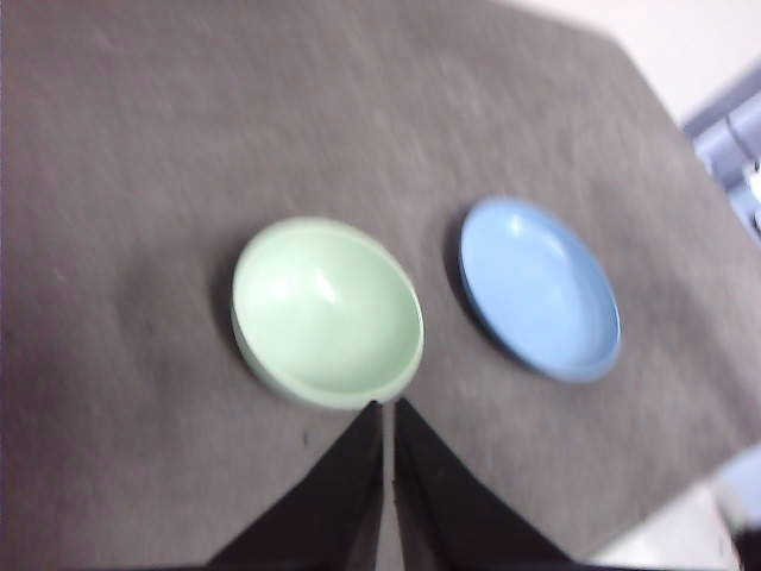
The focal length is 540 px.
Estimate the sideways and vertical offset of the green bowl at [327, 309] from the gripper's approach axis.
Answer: Left by 4.8 cm, down by 8.8 cm.
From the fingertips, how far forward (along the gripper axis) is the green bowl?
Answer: Around 27.0 cm.
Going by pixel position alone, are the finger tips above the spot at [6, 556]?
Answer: Yes.
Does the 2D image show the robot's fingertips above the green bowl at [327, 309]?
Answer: No.
